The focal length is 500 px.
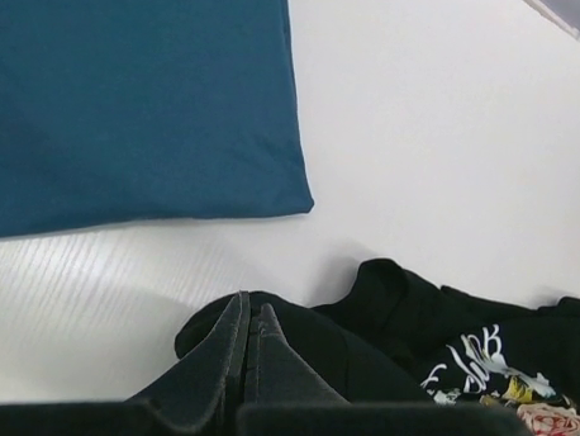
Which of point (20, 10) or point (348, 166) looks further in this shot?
point (348, 166)

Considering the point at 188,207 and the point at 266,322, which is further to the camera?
the point at 188,207

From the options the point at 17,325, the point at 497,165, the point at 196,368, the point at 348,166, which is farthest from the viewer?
the point at 497,165

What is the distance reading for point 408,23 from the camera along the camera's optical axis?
0.49m

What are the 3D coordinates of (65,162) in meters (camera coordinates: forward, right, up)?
(0.335, -0.153, 0.037)

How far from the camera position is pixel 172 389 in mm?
81

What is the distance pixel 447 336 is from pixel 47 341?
0.32 meters

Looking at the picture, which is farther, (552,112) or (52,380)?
(552,112)

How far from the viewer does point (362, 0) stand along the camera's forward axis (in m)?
0.48

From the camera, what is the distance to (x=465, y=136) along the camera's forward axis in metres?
0.49

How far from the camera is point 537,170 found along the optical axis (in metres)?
0.52

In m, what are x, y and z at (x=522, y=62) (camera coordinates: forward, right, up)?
(0.542, 0.247, 0.164)

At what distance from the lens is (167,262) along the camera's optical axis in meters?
0.37

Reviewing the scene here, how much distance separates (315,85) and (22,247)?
270mm

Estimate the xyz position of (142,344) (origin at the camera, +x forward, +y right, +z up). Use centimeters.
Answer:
(34.8, -10.6, -9.0)

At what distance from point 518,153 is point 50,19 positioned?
1.444 feet

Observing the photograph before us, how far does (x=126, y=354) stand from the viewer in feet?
1.12

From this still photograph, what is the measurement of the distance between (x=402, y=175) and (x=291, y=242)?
12.8cm

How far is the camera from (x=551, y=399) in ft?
1.38

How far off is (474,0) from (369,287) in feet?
1.10

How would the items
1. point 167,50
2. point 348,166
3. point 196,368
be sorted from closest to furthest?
point 196,368 → point 167,50 → point 348,166

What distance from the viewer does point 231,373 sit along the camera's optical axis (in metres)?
0.09

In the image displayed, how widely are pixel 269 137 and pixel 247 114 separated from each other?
0.02 m
